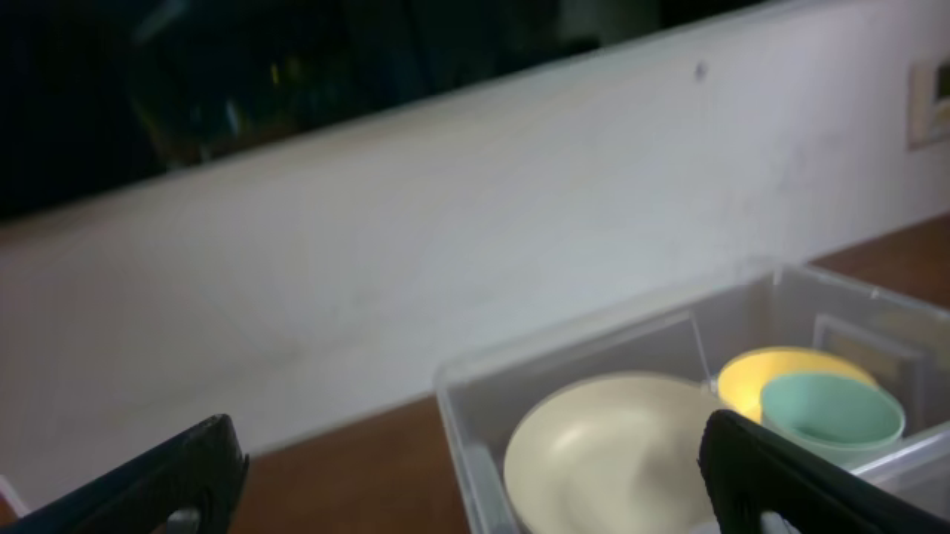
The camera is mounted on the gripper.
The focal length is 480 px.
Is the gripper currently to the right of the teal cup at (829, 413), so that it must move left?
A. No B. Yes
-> A. No
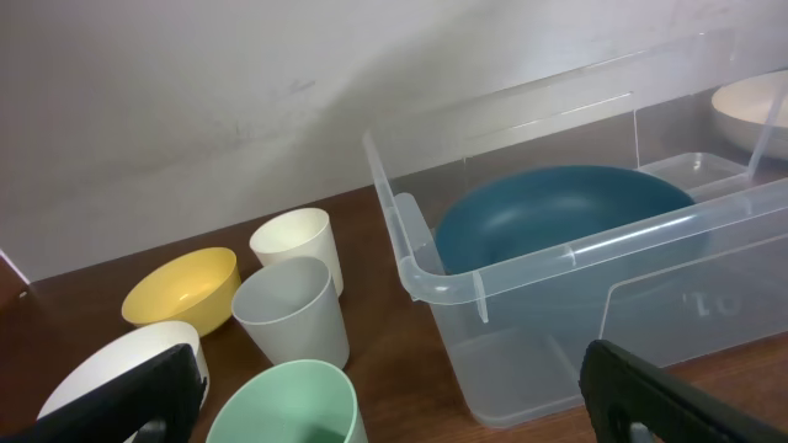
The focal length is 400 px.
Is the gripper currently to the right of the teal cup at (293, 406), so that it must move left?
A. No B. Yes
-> B. Yes
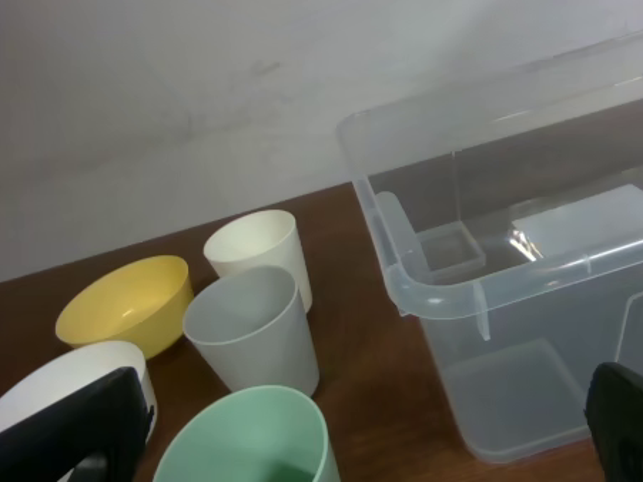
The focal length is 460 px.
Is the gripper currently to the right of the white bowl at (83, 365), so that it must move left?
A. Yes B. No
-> A. Yes
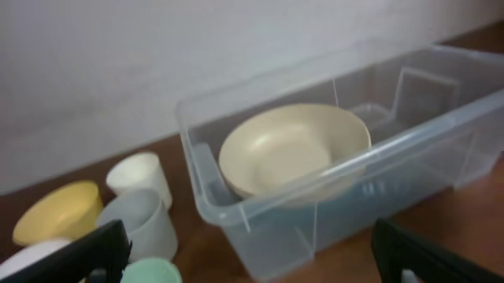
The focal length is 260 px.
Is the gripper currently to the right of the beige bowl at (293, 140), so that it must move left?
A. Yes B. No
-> B. No
